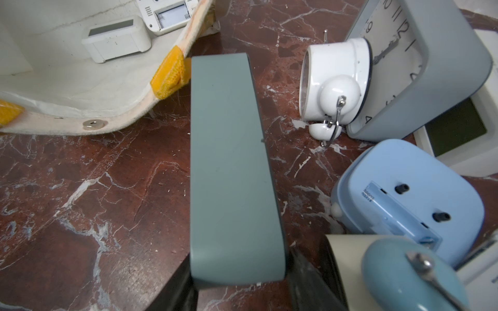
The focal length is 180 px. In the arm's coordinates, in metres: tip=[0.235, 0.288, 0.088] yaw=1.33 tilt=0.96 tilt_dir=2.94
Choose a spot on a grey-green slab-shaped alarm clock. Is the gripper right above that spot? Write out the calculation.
Grey-green slab-shaped alarm clock: pixel (429, 66)
Going straight down, the gripper lands at: (248, 256)
Gap right in the image ≈ 0.127 m
Gap up in the image ≈ 0.107 m
Image right, in the arm's axes = (cos(yaw), sin(yaw)) = (cos(1.33), sin(1.33)) = (0.238, 0.971)
Image up, in the arm's axes = (-sin(yaw), cos(yaw)) = (-0.971, 0.238)
Move = gap right * image right + gap up * image up = 0.127 * (0.238, 0.971) + 0.107 * (-0.971, 0.238) = (-0.074, 0.149) m
Goal = tip + move = (0.235, 0.288) + (-0.074, 0.149) = (0.161, 0.437) m
Length of the move = sqrt((-0.074)^2 + 0.149^2) = 0.166 m
Lined up (within 0.02 m)? 0.166 >= 0.02, so no
